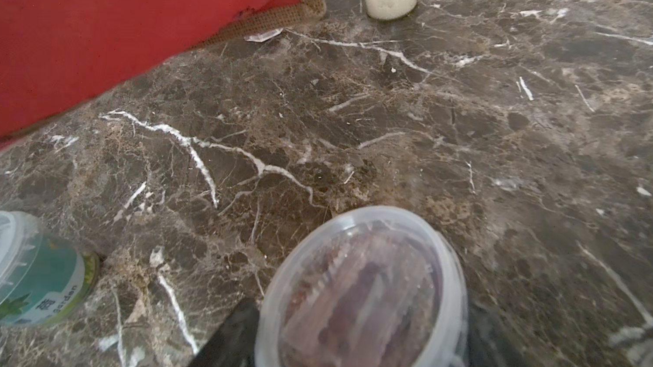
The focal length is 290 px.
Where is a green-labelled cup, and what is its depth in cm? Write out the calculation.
Location: (31, 278)
Edge pixels: (10, 211), (22, 326)
Span in the image = √((22 − 10)² + (326 − 211)²) = 116 px
Actual span ≈ 7.4 cm
Distance = focal length × actual span ÷ span in the image = 290 × 7.4 ÷ 116 = 18.5 cm
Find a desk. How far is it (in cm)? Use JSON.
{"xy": [528, 111], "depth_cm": 23.7}
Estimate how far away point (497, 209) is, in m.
0.20
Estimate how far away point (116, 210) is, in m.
0.27
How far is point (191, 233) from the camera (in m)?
0.24
